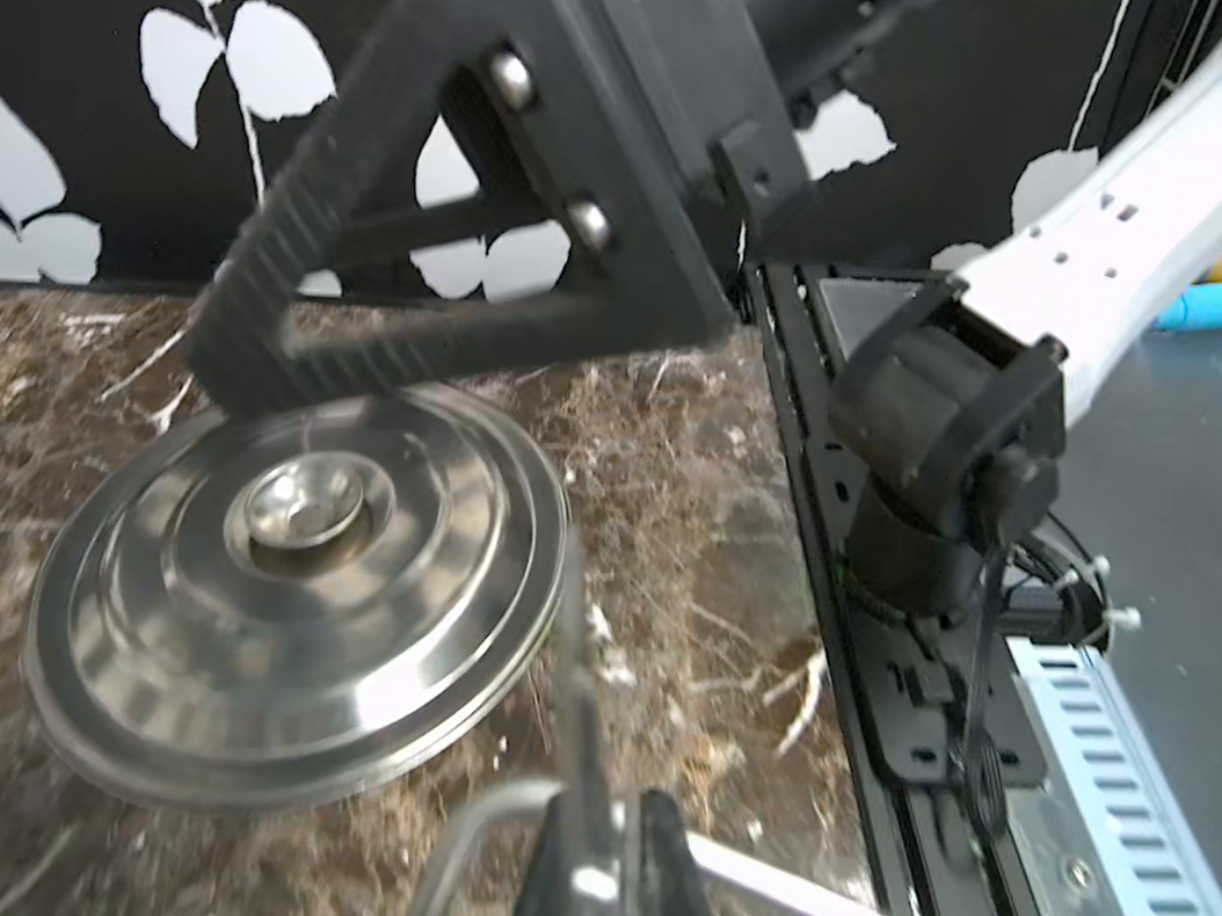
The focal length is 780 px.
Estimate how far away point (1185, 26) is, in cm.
55.4
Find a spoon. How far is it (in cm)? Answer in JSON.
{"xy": [579, 661], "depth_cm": 36.4}
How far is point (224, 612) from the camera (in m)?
0.363
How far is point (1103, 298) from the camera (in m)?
0.294
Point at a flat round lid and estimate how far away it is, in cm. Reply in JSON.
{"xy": [292, 623], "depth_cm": 36.1}
